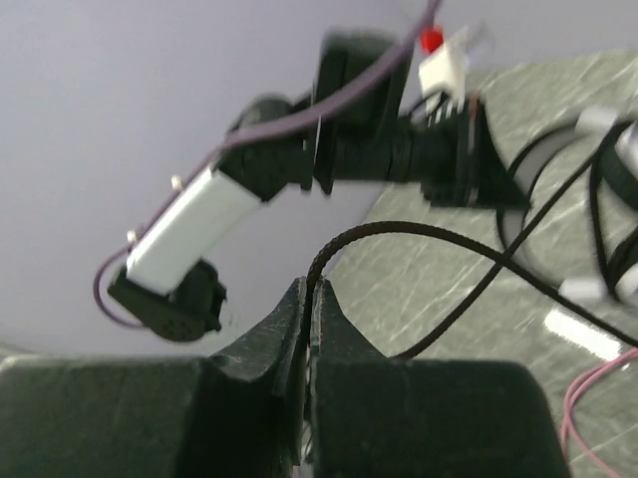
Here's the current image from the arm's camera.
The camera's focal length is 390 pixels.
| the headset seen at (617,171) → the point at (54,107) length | 81.4 cm |
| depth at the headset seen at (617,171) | 25.9 cm |
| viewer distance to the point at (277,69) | 80.4 cm |
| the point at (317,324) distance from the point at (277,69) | 80.3 cm |
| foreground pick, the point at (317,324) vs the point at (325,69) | the point at (317,324) |
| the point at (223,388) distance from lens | 4.0 cm |
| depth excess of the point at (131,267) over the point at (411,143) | 7.0 cm |
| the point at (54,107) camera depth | 68.0 cm |
